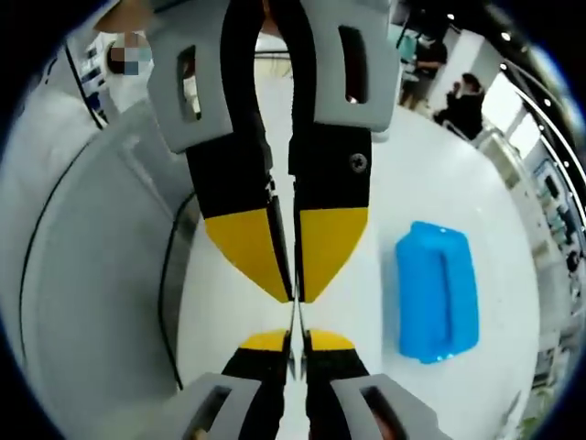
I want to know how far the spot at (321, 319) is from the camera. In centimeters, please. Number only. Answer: 19.6
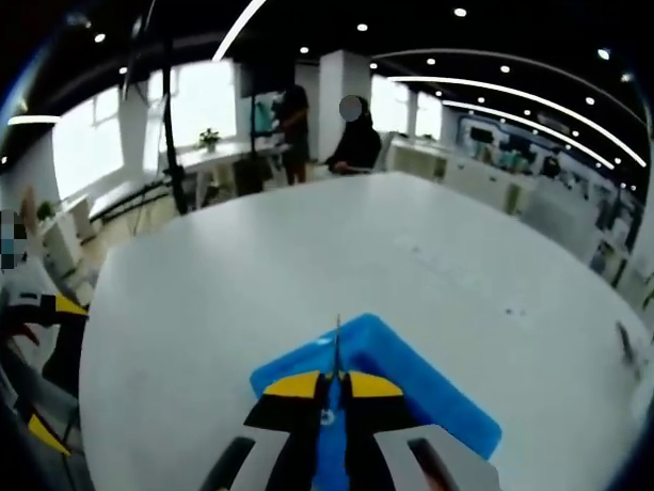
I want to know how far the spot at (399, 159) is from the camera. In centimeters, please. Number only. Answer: 294.6
